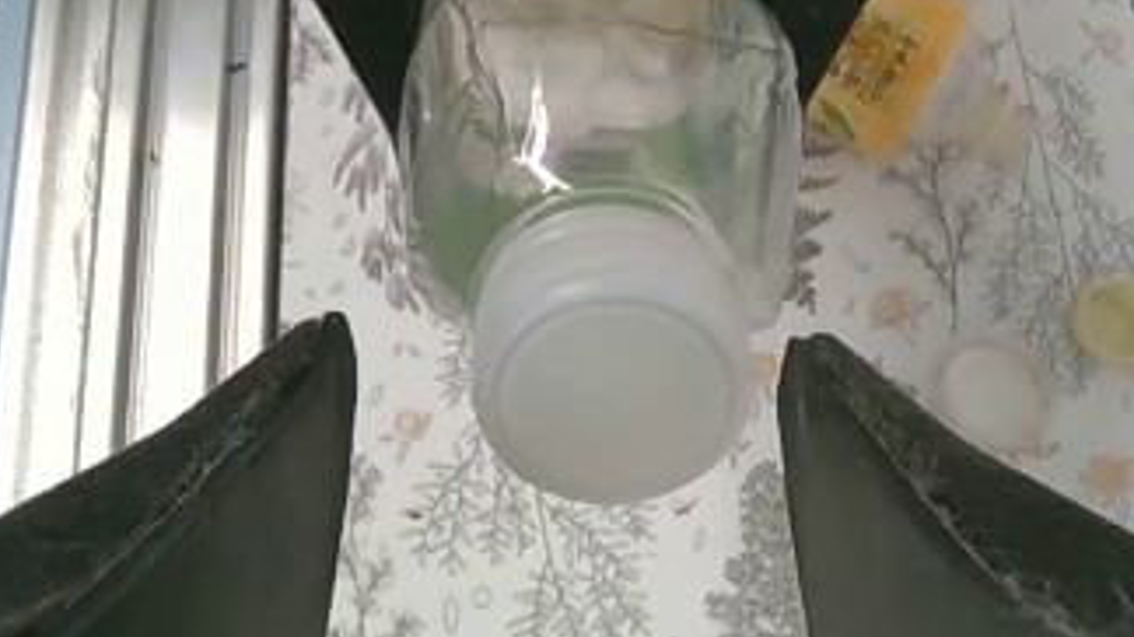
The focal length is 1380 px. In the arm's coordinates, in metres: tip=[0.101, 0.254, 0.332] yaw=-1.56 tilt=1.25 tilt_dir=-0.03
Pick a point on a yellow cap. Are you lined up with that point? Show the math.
Yellow cap: pixel (1118, 320)
Spot straight below the gripper: (564, 360)
Gap right in the picture: about 0.236 m
Gap up in the picture: about 0.106 m
Picture right, in the arm's axes = (cos(yaw), sin(yaw)) = (cos(-1.56), sin(-1.56)) = (0.011, -1.000)
Picture up, in the arm's axes = (-sin(yaw), cos(yaw)) = (1.000, 0.011)
Move = gap right * picture right + gap up * picture up = 0.236 * (0.011, -1.000) + 0.106 * (1.000, 0.011) = (0.109, -0.235) m
Goal = tip + move = (0.101, 0.254) + (0.109, -0.235) = (0.210, 0.019) m
Length of the move = sqrt(0.109^2 + (-0.235)^2) = 0.259 m
Lined up (within 0.02 m)? 0.259 >= 0.02, so no
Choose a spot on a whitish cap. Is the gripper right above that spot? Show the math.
Whitish cap: pixel (610, 397)
Spot straight below the gripper: (564, 360)
Gap right in the picture: about 0.005 m
Gap up in the picture: about -0.003 m
Picture right, in the arm's axes = (cos(yaw), sin(yaw)) = (cos(-1.56), sin(-1.56)) = (0.011, -1.000)
Picture up, in the arm's axes = (-sin(yaw), cos(yaw)) = (1.000, 0.011)
Move = gap right * picture right + gap up * picture up = 0.005 * (0.011, -1.000) + (-0.003) * (1.000, 0.011) = (-0.003, -0.005) m
Goal = tip + move = (0.101, 0.254) + (-0.003, -0.005) = (0.098, 0.249) m
Length of the move = sqrt((-0.003)^2 + (-0.005)^2) = 0.006 m
Lined up (within 0.02 m)? 0.006 < 0.02, so yes
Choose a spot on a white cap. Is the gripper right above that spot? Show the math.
White cap: pixel (988, 379)
Spot straight below the gripper: (564, 360)
Gap right in the picture: about 0.185 m
Gap up in the picture: about 0.082 m
Picture right, in the arm's axes = (cos(yaw), sin(yaw)) = (cos(-1.56), sin(-1.56)) = (0.011, -1.000)
Picture up, in the arm's axes = (-sin(yaw), cos(yaw)) = (1.000, 0.011)
Move = gap right * picture right + gap up * picture up = 0.185 * (0.011, -1.000) + 0.082 * (1.000, 0.011) = (0.084, -0.184) m
Goal = tip + move = (0.101, 0.254) + (0.084, -0.184) = (0.185, 0.070) m
Length of the move = sqrt(0.084^2 + (-0.184)^2) = 0.202 m
Lined up (within 0.02 m)? 0.202 >= 0.02, so no
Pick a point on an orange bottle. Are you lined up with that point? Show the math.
Orange bottle: pixel (890, 68)
Spot straight below the gripper: (564, 360)
Gap right in the picture: about 0.136 m
Gap up in the picture: about 0.175 m
Picture right, in the arm's axes = (cos(yaw), sin(yaw)) = (cos(-1.56), sin(-1.56)) = (0.011, -1.000)
Picture up, in the arm's axes = (-sin(yaw), cos(yaw)) = (1.000, 0.011)
Move = gap right * picture right + gap up * picture up = 0.136 * (0.011, -1.000) + 0.175 * (1.000, 0.011) = (0.176, -0.134) m
Goal = tip + move = (0.101, 0.254) + (0.176, -0.134) = (0.277, 0.120) m
Length of the move = sqrt(0.176^2 + (-0.134)^2) = 0.221 m
Lined up (within 0.02 m)? 0.221 >= 0.02, so no
